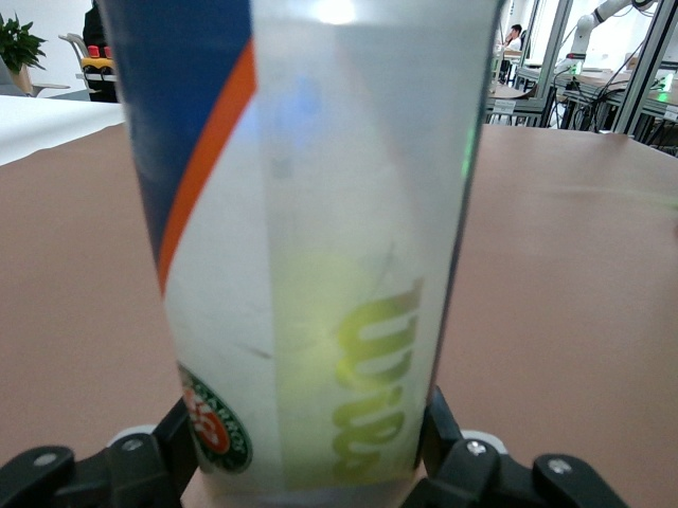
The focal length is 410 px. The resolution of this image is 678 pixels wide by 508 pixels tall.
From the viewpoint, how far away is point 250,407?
0.09 metres

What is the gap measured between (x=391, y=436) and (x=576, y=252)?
0.42m

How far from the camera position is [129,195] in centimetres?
51.8

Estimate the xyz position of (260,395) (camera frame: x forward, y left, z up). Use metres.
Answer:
(0.088, 0.018, -0.029)

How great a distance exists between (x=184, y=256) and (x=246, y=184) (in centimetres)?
2.1

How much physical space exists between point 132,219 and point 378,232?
1.488ft

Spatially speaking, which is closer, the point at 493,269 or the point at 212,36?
the point at 212,36

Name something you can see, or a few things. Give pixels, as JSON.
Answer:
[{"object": "clear tube", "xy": [318, 243]}]

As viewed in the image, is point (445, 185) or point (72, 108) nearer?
point (445, 185)

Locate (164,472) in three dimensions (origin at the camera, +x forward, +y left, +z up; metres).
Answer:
(0.092, 0.040, -0.049)

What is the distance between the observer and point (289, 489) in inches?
3.99

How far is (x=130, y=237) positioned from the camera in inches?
16.53

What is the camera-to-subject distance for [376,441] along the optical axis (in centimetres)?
10.0

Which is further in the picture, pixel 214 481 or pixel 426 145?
pixel 214 481

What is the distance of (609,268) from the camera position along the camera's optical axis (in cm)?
41.3

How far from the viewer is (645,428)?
0.788 ft

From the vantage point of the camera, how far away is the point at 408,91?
64 millimetres
